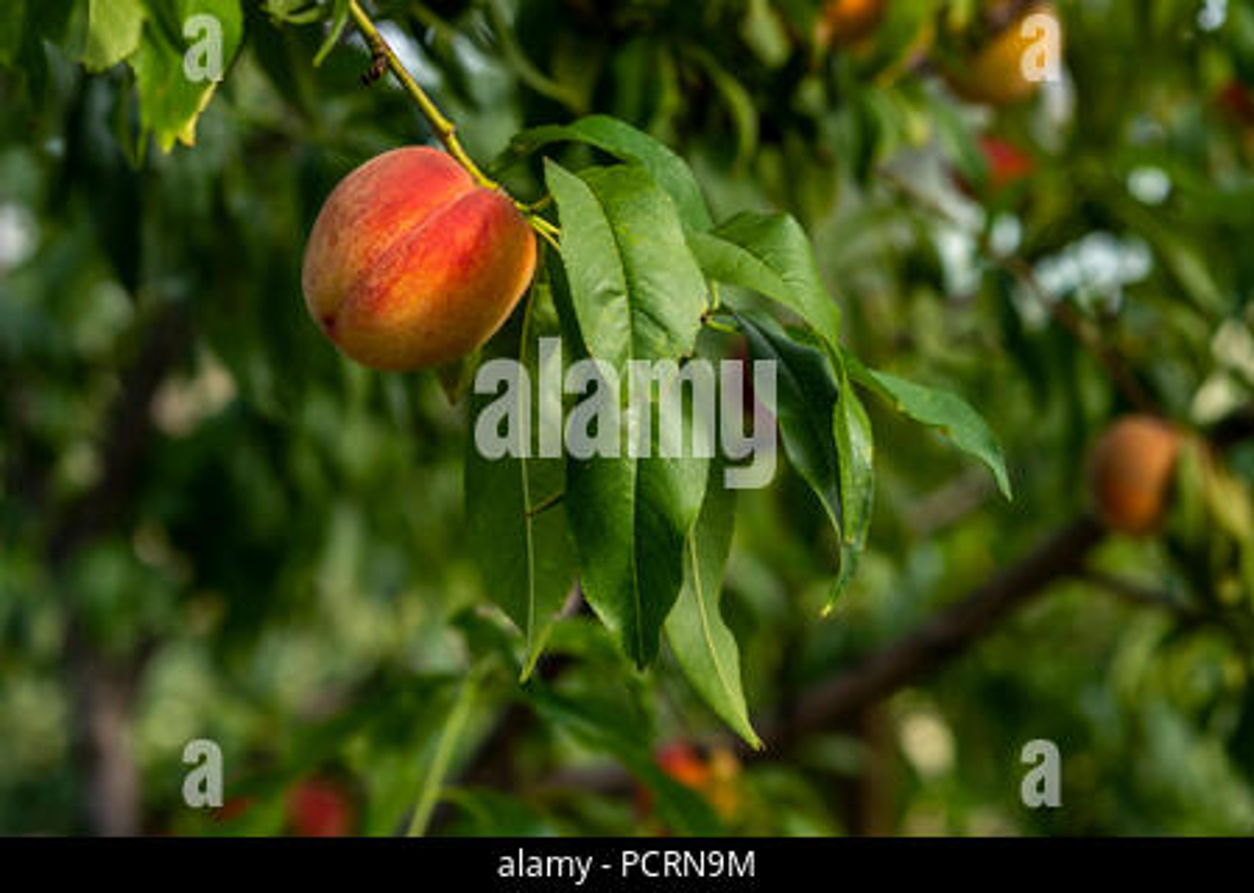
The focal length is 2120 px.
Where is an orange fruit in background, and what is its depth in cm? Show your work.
Position in the image: (1135, 473)
Edges: (1124, 531), (1146, 417)
Size in pixels = √((1146 − 1124)² + (531 − 417)²) = 116 px
Real size ≈ 6.6 cm
Distance = focal length × real size / size in pixels = 2120 × 6.6 / 116 = 120.6 cm
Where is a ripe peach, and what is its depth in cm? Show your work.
Position in the image: (414, 260)
Edges: (308, 305), (523, 219)
Size in pixels = √((523 − 308)² + (305 − 219)²) = 232 px
Real size ≈ 6.9 cm
Distance = focal length × real size / size in pixels = 2120 × 6.9 / 232 = 63.1 cm
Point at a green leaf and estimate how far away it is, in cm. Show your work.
Position in the image: (621, 330)
Edges: (621, 168), (643, 665)
Size in pixels = √((643 − 621)² + (665 − 168)²) = 497 px
Real size ≈ 13.5 cm
Distance = focal length × real size / size in pixels = 2120 × 13.5 / 497 = 57.6 cm
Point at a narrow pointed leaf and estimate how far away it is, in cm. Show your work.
Position in the image: (520, 503)
Edges: (526, 676), (537, 286)
Size in pixels = √((537 − 526)² + (676 − 286)²) = 390 px
Real size ≈ 11.7 cm
Distance = focal length × real size / size in pixels = 2120 × 11.7 / 390 = 63.6 cm
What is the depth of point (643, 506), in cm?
57.4
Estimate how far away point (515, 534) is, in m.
0.634
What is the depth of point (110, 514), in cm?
162.1
